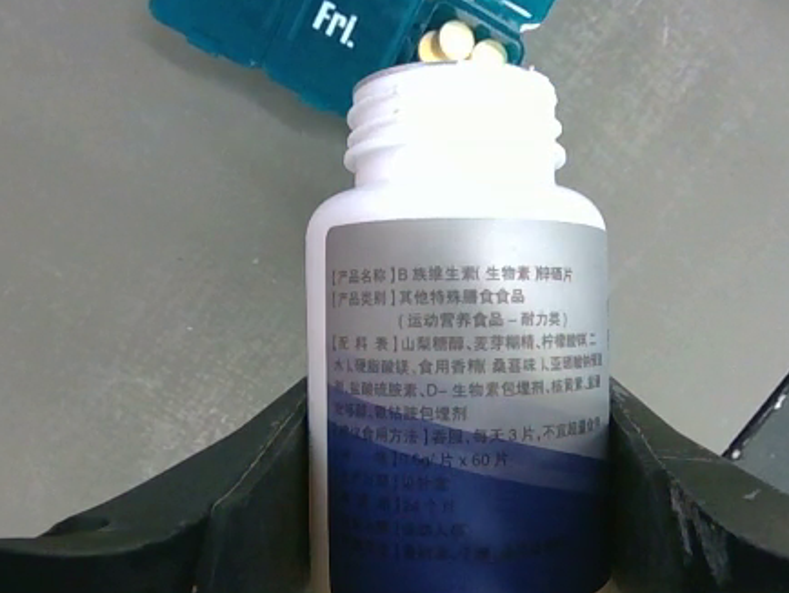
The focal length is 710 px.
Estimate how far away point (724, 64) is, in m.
0.21
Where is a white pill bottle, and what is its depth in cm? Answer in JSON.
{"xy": [457, 271], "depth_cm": 9.8}
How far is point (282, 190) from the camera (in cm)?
20.3
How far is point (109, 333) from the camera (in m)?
0.21
